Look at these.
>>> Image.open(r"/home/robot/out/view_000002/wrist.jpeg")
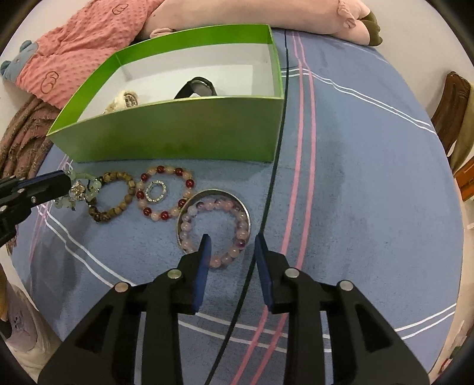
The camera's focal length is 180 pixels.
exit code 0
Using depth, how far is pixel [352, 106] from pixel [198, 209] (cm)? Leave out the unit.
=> 23.5
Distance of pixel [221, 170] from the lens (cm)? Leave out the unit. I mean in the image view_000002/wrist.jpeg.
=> 16.3
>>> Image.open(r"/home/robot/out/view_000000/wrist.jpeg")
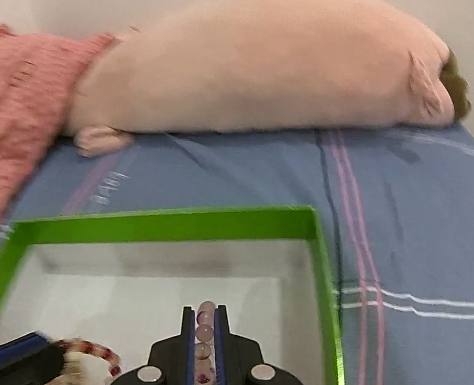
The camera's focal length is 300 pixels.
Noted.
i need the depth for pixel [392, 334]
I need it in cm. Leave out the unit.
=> 19.6
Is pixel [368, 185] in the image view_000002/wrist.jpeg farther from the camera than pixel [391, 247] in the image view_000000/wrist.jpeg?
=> No.
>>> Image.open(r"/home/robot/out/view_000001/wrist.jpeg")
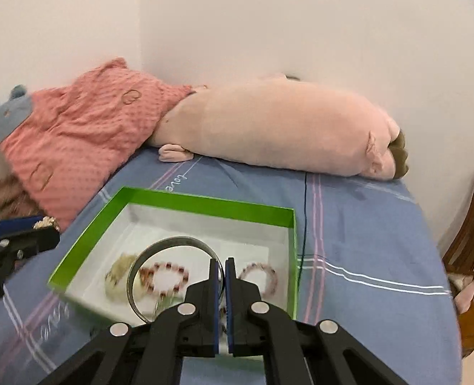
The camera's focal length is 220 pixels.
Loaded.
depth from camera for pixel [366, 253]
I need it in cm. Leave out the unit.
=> 32.5
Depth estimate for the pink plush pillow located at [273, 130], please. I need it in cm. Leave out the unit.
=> 46.9
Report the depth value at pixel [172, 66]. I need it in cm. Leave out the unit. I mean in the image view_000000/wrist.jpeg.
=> 38.9
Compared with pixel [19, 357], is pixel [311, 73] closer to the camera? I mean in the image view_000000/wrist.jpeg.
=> No.
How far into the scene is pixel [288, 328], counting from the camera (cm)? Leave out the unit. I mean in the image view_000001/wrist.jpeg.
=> 6.4
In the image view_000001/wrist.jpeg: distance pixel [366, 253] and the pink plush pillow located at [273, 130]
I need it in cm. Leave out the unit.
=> 31.5
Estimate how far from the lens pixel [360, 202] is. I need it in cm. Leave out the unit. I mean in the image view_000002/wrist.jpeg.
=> 13.9
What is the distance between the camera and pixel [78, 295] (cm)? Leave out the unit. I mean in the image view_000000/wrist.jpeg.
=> 24.4
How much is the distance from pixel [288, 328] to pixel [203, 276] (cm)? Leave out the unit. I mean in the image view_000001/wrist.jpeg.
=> 24.1
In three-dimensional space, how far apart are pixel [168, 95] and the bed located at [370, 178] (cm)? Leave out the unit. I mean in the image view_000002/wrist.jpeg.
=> 27.2
